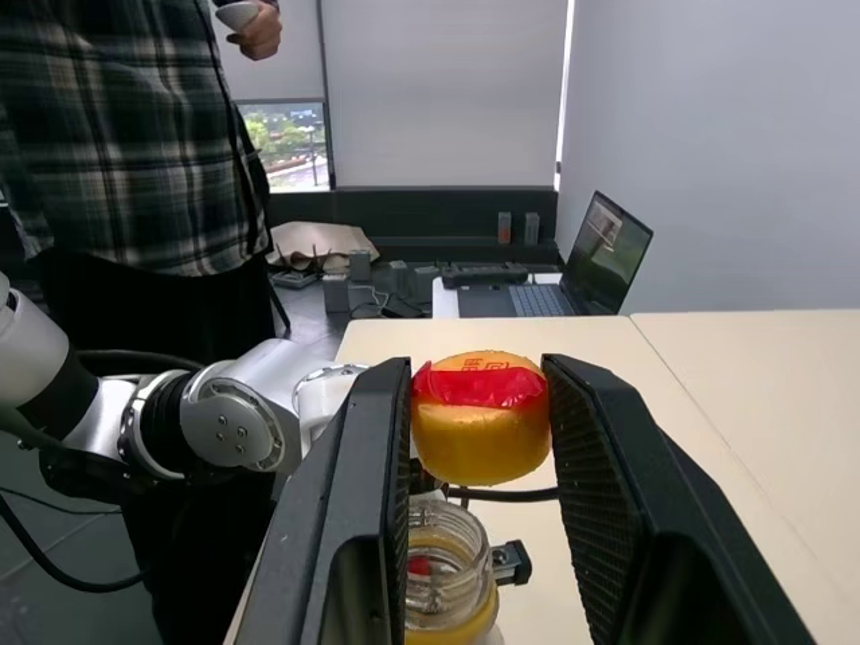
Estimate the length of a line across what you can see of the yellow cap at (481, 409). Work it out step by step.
Real size ≈ 2.6 cm
Opposite edges: (481, 351), (481, 484)
Size in pixels = 484 - 351 = 133 px
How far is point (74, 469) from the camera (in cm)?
27.1
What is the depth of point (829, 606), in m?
0.314
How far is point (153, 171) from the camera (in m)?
0.613
